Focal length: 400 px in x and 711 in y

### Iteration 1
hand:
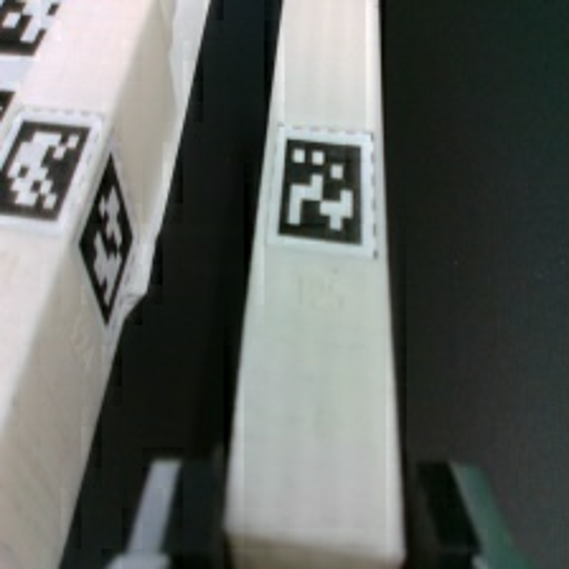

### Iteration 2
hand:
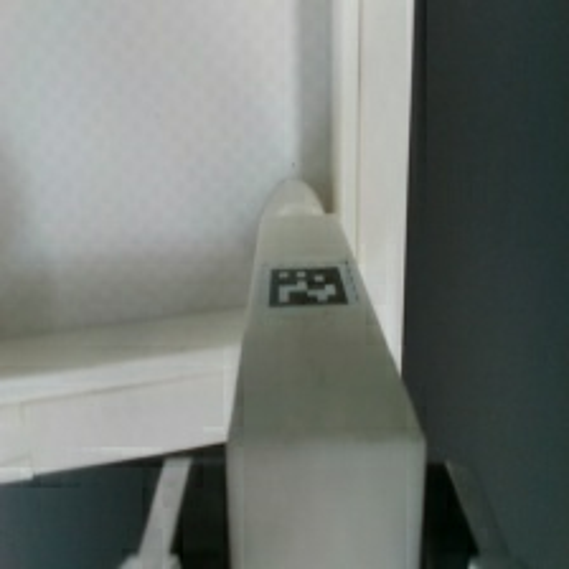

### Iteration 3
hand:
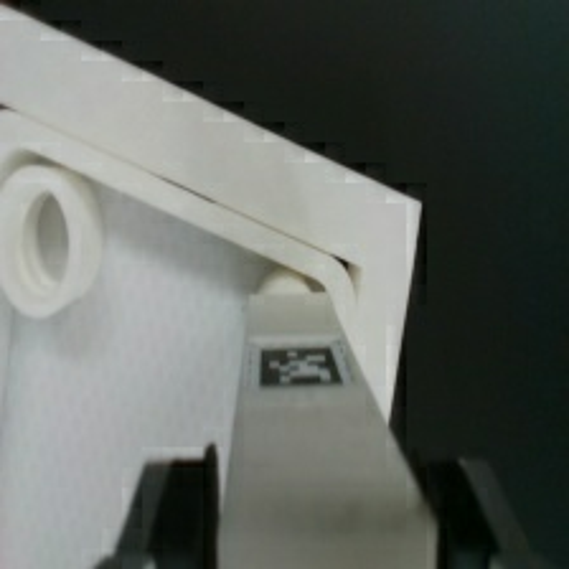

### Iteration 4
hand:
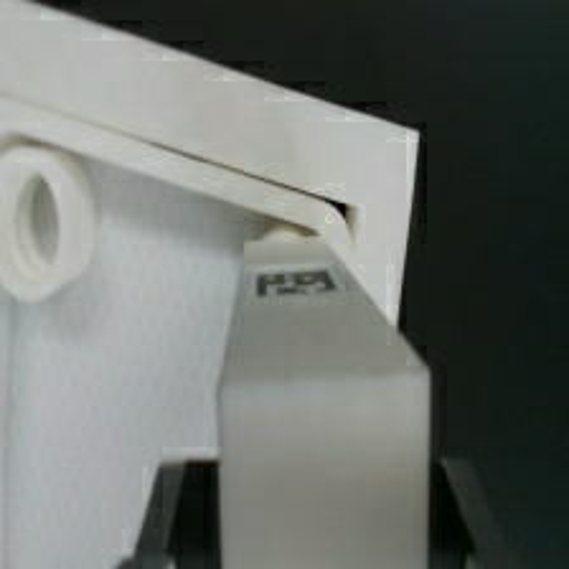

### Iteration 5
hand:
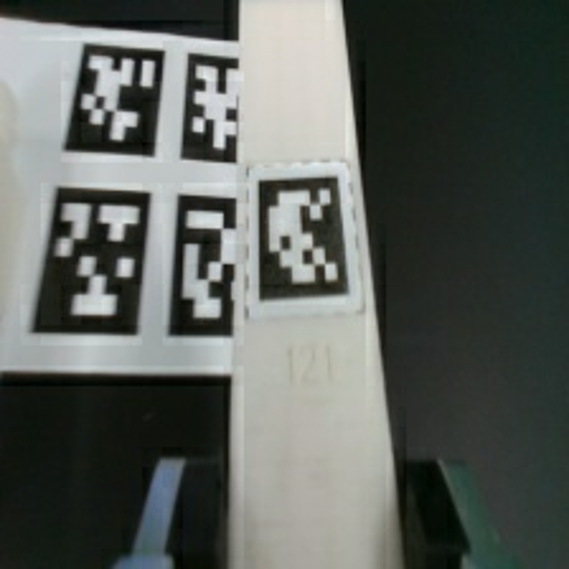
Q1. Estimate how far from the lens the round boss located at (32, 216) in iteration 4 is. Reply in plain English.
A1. Around 17.2 centimetres.

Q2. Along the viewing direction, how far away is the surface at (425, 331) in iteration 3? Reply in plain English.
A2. It's 20.0 centimetres away.

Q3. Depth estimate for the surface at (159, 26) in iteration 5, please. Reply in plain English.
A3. Around 25.1 centimetres.

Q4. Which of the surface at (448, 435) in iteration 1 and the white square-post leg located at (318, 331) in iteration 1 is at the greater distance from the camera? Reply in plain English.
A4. The surface at (448, 435) in iteration 1, by depth.

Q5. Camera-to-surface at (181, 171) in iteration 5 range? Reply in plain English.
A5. Looks like 21.9 centimetres.

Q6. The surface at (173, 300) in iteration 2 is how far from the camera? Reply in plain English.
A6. Looks like 20.0 centimetres.

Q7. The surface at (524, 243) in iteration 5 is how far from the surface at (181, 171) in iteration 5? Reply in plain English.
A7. Looks like 19.3 centimetres.

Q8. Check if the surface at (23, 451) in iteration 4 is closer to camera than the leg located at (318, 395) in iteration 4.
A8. No

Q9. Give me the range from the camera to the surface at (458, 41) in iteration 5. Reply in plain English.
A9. Estimated at 27.6 centimetres.

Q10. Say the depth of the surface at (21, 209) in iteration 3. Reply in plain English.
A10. Its depth is about 15.8 centimetres.

